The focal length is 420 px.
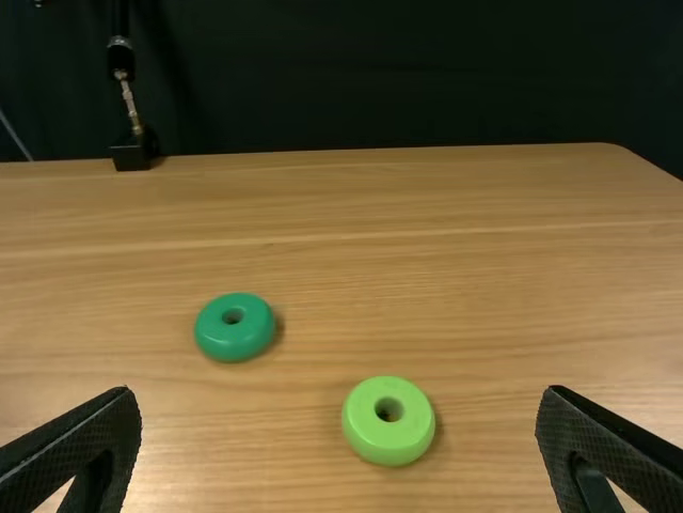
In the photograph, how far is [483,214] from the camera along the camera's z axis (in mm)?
453

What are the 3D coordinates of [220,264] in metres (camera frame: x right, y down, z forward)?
(-0.106, 0.006, 0.385)

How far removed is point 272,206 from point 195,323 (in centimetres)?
20.6

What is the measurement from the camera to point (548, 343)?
301mm

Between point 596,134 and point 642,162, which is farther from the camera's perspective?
point 596,134

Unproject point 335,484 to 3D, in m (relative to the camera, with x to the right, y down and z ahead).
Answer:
(0.001, 0.122, 0.222)

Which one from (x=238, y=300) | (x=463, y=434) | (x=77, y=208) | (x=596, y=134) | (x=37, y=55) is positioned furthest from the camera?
(x=596, y=134)

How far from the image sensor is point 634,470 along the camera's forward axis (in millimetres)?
64

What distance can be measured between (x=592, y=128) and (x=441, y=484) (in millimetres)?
668

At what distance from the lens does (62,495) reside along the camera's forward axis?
219 millimetres

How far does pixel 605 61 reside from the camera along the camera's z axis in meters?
0.615

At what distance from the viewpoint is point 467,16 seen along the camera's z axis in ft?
1.921

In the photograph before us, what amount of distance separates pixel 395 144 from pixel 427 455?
54.8 centimetres

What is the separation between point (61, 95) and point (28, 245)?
1.125 ft

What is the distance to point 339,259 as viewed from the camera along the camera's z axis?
389 mm

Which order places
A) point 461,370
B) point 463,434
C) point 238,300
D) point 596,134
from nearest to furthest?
1. point 463,434
2. point 461,370
3. point 238,300
4. point 596,134

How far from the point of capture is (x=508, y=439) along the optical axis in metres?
0.241

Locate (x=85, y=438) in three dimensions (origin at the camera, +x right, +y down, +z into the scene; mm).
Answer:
(-46, 34, 76)

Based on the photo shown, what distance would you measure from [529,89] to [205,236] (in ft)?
1.779

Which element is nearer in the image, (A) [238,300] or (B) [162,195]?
(A) [238,300]

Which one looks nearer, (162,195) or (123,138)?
(162,195)

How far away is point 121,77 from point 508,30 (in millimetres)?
542

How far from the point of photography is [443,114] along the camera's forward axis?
66.2 centimetres
